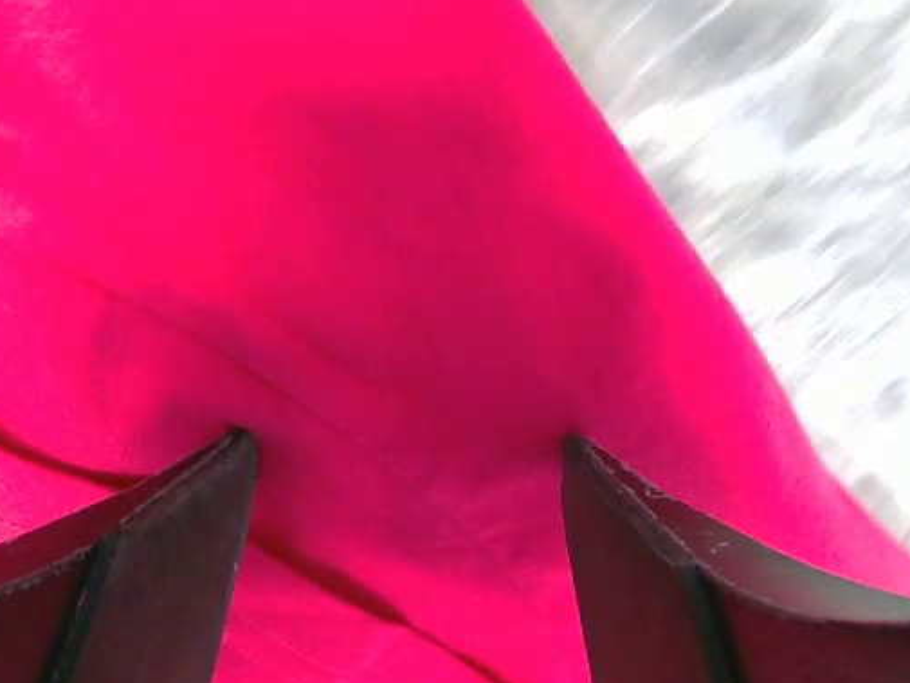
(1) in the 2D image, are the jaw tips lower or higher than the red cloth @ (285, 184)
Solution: lower
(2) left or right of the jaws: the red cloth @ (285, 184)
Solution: left
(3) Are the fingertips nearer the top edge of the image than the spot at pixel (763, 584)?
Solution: yes
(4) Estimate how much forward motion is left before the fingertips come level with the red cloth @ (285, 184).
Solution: 2.4 centimetres
